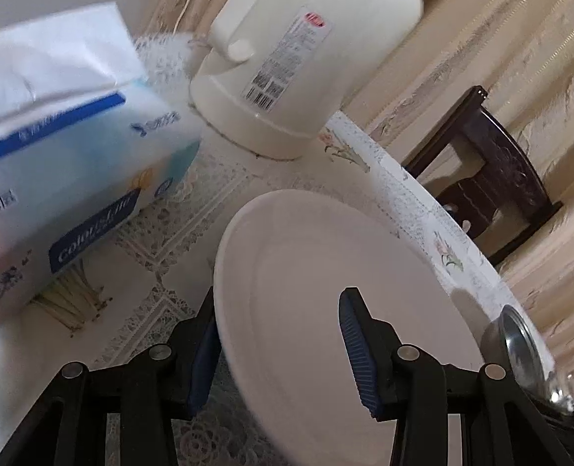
**Question:** The surface at 173,254 nearer to the lens than the surface at 85,310? Return a boolean.
**Answer:** false

**Question:** What is the depth value of the surface at 126,247?
**Answer:** 127 mm

**Question:** Does the surface at 164,317 or the surface at 430,388 sit farther from the camera?
**Answer:** the surface at 164,317

**Question:** Quick one: depth of the surface at 300,15?
**Answer:** 157 mm

**Question:** Could you estimate how far the surface at 539,191 is from the camera?
**Answer:** 568 mm

